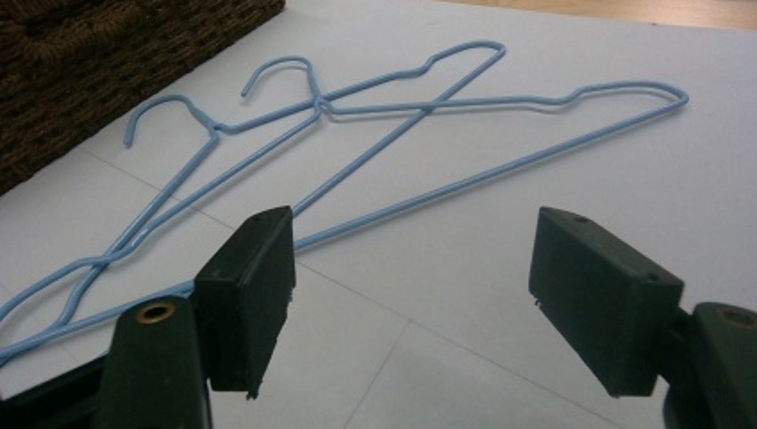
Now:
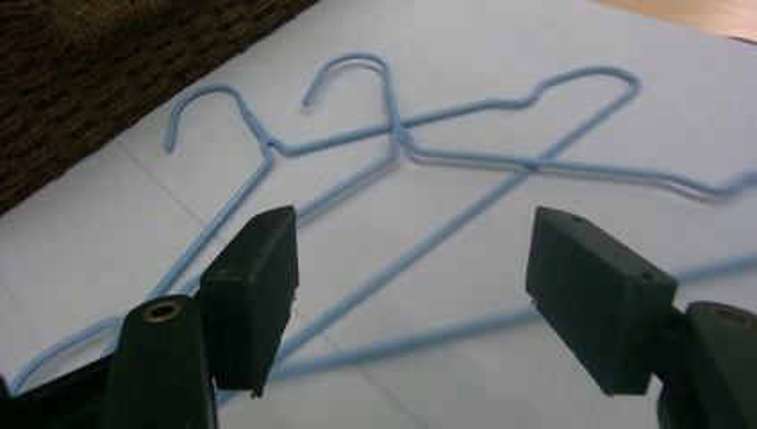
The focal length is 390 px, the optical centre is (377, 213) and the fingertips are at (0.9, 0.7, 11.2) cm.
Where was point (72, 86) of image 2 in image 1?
[39, 98]
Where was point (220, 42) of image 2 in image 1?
[169, 62]
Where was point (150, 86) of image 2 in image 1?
[109, 99]
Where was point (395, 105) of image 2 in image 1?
[317, 87]
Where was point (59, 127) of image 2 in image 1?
[28, 133]
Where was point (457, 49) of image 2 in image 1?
[366, 46]
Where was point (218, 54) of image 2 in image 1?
[169, 73]
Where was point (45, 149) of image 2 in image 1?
[15, 152]
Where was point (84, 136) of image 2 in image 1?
[51, 141]
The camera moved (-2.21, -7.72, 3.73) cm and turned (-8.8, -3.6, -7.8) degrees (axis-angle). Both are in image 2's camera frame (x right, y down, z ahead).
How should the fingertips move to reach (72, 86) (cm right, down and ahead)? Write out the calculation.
In image 1: (39, 98)
Lens distortion: small
Corrected for the turn = (39, 98) rotated by (8.8, 3.6, 7.8) degrees = (82, -8)
Shift in y = -8 − 86 = -94 px
Pixels from centre = -8 − 213 = -221 px
Depth = (focal length × move down − pixels from centre × move ahead) ÷ shift = (390 × (-7.72) − (-221) × 3.73) ÷ (-94) = (-3010.8 − (-824.33)) ÷ (-94) = -2186.47 ÷ (-94) = 23.3 cm
Right of the camera ≈ -18.5 cm
Down from the camera ≈ -7.7 cm
Offset = (right, down, depth) − fingertips = (-18.5, -7.7, 23.3) − (0.9, 0.7, 11.2) = (-19.4, -8.4, 12.1) cm
Between the fingers? no
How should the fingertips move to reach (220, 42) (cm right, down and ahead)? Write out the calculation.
In image 1: (169, 62)
Lens distortion: small
Corrected for the turn = (169, 62) rotated by (8.8, 3.6, 7.8) degrees = (212, -33)
Shift in y = -33 − 42 = -75 px
Pixels from centre = -33 − 213 = -246 px
Depth = (focal length × move down − pixels from centre × move ahead) ÷ shift = (390 × (-7.72) − (-246) × 3.73) ÷ (-75) = (-3010.8 − (-917.58)) ÷ (-75) = -2093.22 ÷ (-75) = 27.9 cm
Right of the camera ≈ -11.4 cm
Down from the camera ≈ -12.4 cm
Offset = (right, down, depth) − fingertips = (-11.4, -12.4, 27.9) − (0.9, 0.7, 11.2) = (-12.3, -13.1, 16.7) cm
Between the fingers? no
